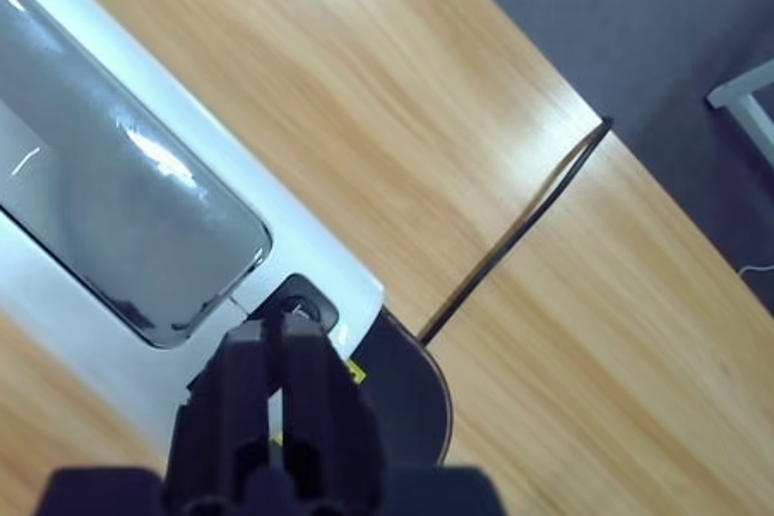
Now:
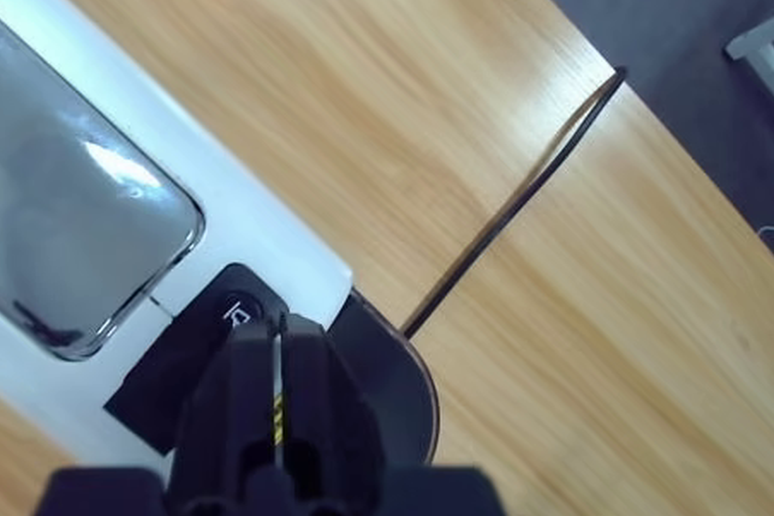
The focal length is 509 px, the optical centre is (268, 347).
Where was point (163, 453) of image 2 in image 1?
hidden
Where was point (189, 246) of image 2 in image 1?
[259, 259]
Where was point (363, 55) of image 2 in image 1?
[376, 101]
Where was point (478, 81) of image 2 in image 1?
[478, 126]
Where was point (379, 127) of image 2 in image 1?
[389, 165]
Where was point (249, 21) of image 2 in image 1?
[274, 68]
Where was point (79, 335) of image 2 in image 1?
[170, 327]
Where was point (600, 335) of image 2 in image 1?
[590, 358]
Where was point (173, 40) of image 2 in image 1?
[206, 82]
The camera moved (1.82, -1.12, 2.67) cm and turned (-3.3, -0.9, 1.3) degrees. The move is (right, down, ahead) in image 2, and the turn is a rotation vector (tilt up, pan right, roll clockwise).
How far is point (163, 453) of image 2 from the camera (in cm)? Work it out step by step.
In image 1: hidden, so can't triangulate
Estimated depth ≈ 12.2 cm
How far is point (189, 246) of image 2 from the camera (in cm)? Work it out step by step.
In image 1: (259, 259)
Lens distortion: small
Corrected for the turn = (259, 259) rotated by (3.3, 0.9, -1.3) degrees = (265, 229)
Parallax in x = 265 - 189 = 76 px
Pixels from centre = 265 - 268 = -3 px
Depth = (focal length * move right - pixels from centre * move ahead) / parallax = (509 * 1.82 - (-3) * 2.67) / 76 = (926.38 - (-8.01)) / 76 = 934.39 / 76 = 12.3 cm
